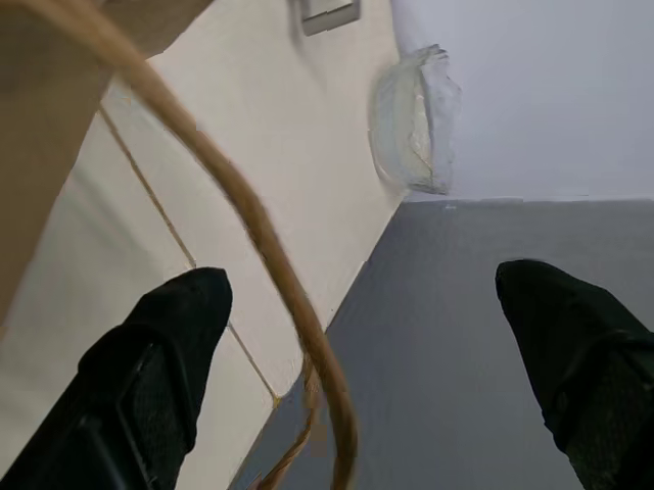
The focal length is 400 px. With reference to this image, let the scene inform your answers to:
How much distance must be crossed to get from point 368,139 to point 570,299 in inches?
16.43

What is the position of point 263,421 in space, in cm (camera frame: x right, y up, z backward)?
(-4.7, -13.9, -31.8)

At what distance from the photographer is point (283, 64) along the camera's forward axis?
31.9cm

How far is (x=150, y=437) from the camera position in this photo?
0.062 meters

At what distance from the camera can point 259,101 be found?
0.974 ft

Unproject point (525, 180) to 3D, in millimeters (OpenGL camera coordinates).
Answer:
(288, 93, -564)

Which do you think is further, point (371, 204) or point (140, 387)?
point (371, 204)

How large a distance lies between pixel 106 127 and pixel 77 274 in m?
0.073

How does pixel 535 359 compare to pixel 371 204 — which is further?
pixel 371 204

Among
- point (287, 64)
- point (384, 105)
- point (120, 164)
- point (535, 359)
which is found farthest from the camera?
point (384, 105)

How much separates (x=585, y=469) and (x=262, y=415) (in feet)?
0.923

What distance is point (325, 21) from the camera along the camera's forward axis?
11.23 inches

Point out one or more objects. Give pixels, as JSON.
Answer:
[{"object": "cord handle", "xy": [268, 243]}]

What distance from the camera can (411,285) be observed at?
52.9cm

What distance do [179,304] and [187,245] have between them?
0.179 m

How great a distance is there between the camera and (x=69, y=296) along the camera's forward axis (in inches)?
7.28

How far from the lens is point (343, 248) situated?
43.6cm

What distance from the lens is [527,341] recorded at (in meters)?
0.087
